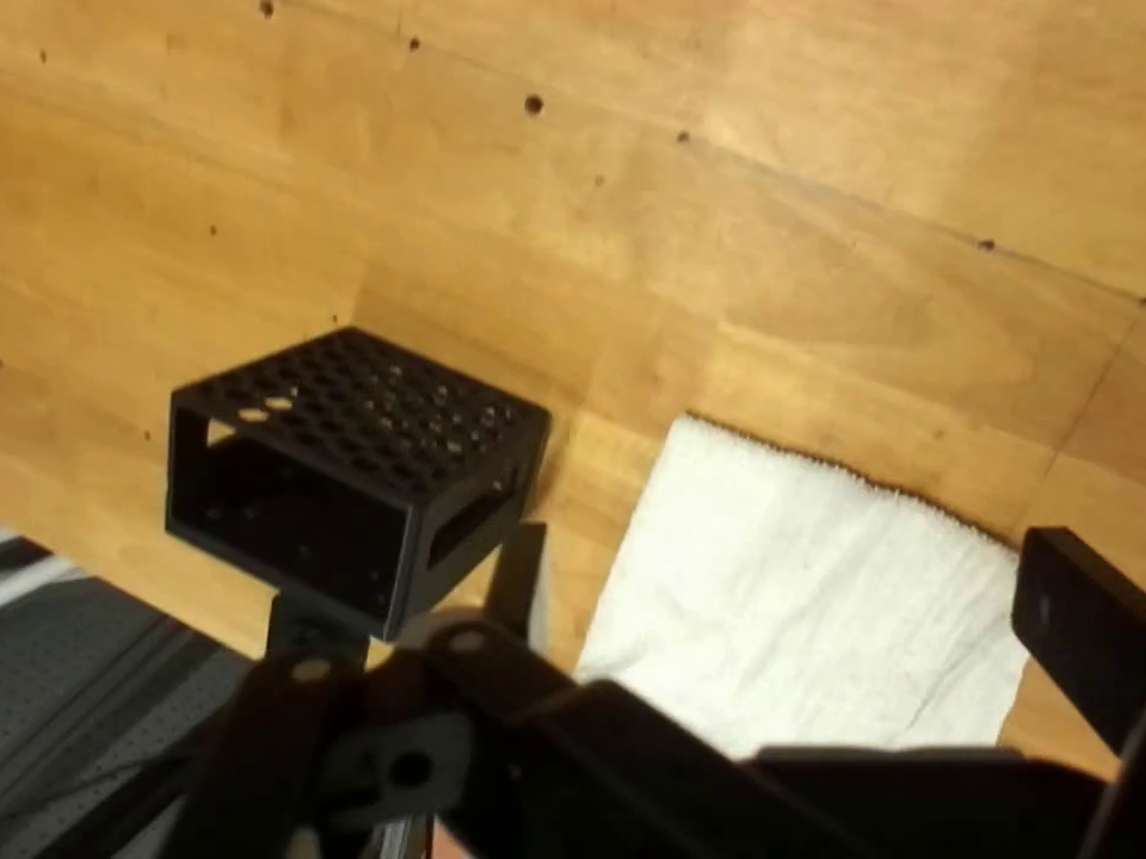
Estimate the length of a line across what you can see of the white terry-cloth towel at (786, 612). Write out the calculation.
Real span ~ 22.1 cm
Endpoints: (620, 546), (1013, 703)
Span in the image = sqrt((1013 - 620)**2 + (703 - 546)**2) = 423 px
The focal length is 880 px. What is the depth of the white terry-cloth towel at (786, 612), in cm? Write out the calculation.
Depth = focal length * real span / span in the image = 880 * 22.1 / 423 = 46.0 cm
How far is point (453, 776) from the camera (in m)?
0.12
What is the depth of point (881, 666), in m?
0.46
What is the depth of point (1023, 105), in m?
0.36
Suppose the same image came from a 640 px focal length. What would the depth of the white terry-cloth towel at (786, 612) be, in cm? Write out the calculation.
Depth = focal length * real span / span in the image = 640 * 22.1 / 423 = 33.4 cm
